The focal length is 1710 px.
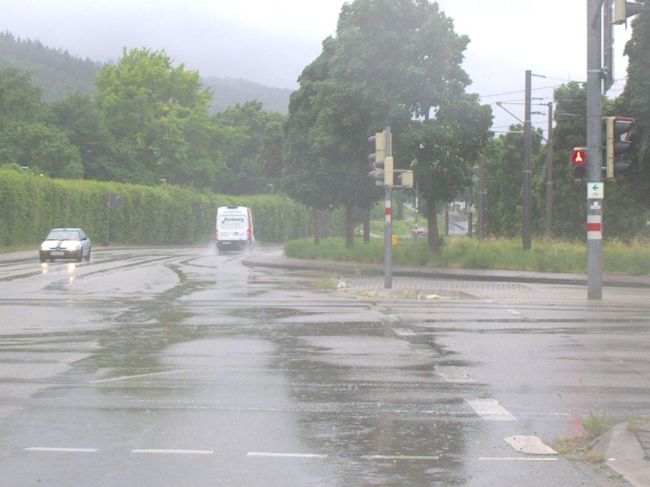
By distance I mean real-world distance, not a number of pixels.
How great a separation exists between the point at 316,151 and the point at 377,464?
54.4 m

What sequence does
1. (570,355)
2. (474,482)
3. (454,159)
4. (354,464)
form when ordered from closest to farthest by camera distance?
(474,482) < (354,464) < (570,355) < (454,159)

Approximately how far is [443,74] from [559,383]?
37963mm

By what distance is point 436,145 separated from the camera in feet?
175

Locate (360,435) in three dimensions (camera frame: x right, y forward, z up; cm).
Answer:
(24, 1166, -130)

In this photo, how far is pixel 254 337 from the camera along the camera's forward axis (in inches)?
789

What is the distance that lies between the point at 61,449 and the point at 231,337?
381 inches

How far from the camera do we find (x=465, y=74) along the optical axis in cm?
5484

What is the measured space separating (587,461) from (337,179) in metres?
53.9

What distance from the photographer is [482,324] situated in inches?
935

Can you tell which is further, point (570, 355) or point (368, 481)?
point (570, 355)

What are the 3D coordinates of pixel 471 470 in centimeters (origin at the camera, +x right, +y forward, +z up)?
(86, 1008, -133)

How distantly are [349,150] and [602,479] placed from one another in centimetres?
4488

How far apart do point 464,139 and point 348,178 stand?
37.8ft

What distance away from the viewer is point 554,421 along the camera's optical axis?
486 inches

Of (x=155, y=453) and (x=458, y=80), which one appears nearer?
(x=155, y=453)

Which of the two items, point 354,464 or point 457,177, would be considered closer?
point 354,464

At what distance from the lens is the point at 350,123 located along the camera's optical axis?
53.5m

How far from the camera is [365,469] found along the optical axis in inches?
404

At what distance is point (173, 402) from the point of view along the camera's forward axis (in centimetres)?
1345

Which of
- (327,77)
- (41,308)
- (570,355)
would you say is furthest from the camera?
(327,77)

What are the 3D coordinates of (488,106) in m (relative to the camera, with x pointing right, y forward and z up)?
(5.13, 53.73, 4.28)

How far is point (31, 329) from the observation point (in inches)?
873
